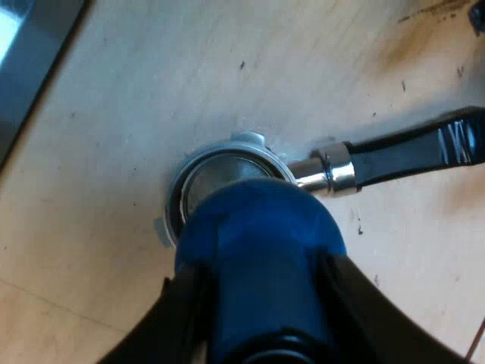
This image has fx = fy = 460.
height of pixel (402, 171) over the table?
0.024 m

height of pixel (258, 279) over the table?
0.143 m

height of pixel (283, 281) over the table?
0.145 m

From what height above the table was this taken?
0.240 m

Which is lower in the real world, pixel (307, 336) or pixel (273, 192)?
pixel (273, 192)

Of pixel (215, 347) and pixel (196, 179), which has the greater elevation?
pixel (215, 347)

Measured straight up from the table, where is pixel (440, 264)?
0.000 m

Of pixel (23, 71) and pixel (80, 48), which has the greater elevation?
pixel (23, 71)

